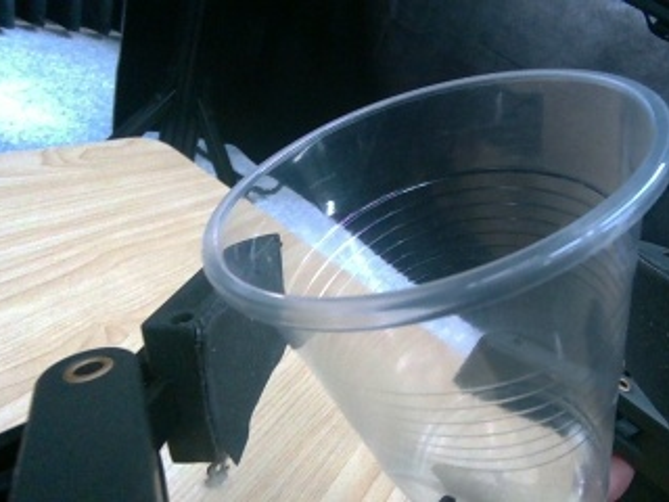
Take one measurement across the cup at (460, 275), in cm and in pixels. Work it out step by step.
Real span ~ 7.5 cm
Edges: (210, 223), (627, 311)
Apparent span = sqrt((627 - 210)**2 + (311 - 223)**2) = 426 px
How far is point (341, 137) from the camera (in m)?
0.124
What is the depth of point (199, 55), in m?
1.226
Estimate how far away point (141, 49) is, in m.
1.179
